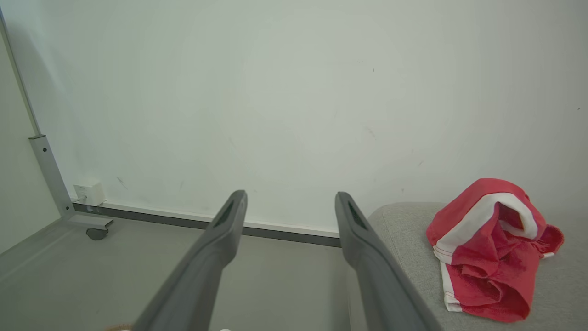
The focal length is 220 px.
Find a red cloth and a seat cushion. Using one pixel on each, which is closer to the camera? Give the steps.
Red cloth: pixel (490, 236), depth ≈ 25.3 cm
Seat cushion: pixel (401, 219), depth ≈ 42.5 cm
Compare the depths: 25.3 < 42.5
Closer to the camera: red cloth
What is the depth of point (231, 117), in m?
0.690
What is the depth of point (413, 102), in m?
0.596
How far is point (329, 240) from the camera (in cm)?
82.6
